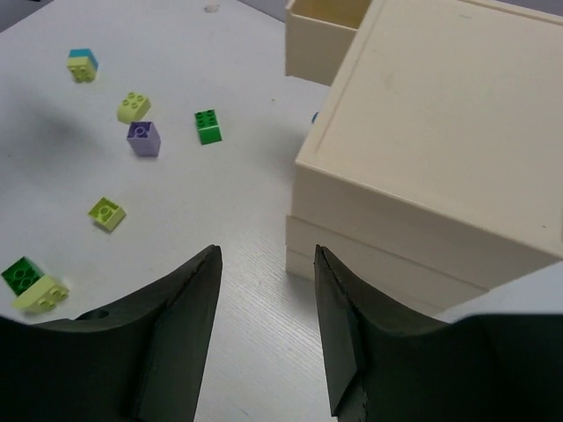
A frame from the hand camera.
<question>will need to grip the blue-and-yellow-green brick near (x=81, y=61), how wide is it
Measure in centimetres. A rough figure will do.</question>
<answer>About 5 centimetres, judging by the image.</answer>
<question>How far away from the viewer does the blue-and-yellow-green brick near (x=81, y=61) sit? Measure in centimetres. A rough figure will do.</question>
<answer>55 centimetres, roughly.</answer>
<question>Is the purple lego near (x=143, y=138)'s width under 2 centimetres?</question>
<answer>no</answer>
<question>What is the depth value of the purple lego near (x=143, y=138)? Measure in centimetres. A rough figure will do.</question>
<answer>Looks like 47 centimetres.</answer>
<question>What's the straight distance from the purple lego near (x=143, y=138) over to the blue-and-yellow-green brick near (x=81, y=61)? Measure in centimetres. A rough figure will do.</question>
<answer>About 21 centimetres.</answer>
